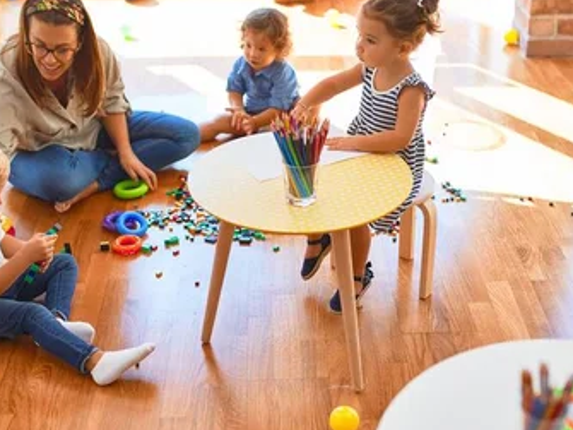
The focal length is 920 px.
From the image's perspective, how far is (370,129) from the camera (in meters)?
2.24

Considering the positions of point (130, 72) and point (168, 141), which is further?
point (130, 72)

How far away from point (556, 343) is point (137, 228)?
155 centimetres

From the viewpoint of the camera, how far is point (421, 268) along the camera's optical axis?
2333 mm

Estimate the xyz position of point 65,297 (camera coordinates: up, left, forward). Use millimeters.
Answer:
(-201, 536, 2277)

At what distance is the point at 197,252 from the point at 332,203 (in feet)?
2.55

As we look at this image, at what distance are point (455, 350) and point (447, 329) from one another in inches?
3.4

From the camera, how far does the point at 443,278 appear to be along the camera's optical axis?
7.96ft

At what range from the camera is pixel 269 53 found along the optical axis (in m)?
3.00

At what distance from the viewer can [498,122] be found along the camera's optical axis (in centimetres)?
331

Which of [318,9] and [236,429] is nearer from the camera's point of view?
[236,429]

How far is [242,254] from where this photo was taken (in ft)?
8.44

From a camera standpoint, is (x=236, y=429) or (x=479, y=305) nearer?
(x=236, y=429)

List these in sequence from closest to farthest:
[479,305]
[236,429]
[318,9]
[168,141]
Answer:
[236,429] → [479,305] → [168,141] → [318,9]

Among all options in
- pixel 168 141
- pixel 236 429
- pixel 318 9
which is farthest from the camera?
pixel 318 9

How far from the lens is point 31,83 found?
2617mm

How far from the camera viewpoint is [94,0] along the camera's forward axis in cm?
466

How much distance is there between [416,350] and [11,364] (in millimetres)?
939

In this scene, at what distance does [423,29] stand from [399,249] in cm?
66

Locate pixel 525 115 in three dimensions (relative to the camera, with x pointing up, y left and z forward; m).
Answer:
(0.36, -0.88, 3.36)

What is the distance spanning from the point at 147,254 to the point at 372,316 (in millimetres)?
678

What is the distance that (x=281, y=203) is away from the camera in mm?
1885

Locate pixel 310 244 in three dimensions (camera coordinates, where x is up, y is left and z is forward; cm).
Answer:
(-8, -6, 240)
